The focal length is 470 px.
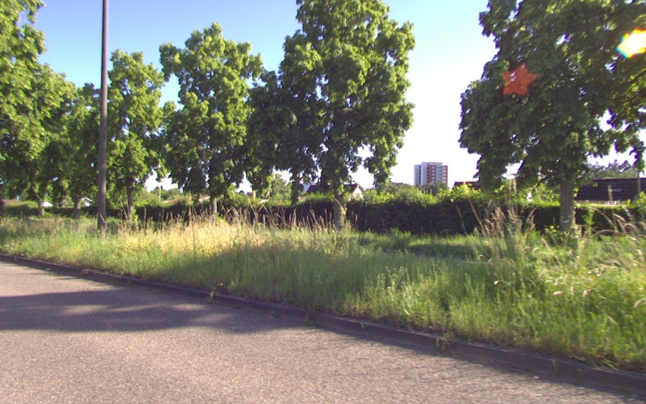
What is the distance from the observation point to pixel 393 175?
27.8 meters

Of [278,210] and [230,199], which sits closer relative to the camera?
[278,210]

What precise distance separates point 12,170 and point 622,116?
27522 mm

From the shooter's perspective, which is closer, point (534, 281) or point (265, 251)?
point (534, 281)

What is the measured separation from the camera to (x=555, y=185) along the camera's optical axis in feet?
67.0

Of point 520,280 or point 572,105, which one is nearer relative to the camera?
point 520,280

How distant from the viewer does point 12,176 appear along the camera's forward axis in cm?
2211

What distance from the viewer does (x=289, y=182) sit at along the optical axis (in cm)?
2628

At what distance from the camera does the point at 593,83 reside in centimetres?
1702

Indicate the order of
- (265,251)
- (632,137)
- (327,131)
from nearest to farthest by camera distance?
(265,251) → (632,137) → (327,131)

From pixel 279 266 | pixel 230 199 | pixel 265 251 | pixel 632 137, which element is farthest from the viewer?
pixel 230 199

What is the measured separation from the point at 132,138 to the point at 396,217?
79.8 feet

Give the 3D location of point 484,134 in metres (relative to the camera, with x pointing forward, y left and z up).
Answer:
(19.77, -6.65, 2.72)

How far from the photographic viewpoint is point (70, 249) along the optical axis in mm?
12056

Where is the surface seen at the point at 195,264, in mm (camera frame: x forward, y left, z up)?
(8801, 2425, -1150)

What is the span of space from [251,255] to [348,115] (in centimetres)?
1847

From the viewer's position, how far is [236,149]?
1310 inches

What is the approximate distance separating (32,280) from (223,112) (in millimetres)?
23879

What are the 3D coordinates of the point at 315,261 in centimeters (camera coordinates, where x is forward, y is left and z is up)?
(742, 12, -91)

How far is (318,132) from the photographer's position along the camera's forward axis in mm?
25007

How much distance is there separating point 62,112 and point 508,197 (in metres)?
23.1

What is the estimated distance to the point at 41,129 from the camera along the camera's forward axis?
2049 cm

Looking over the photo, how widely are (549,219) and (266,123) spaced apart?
14.5 metres
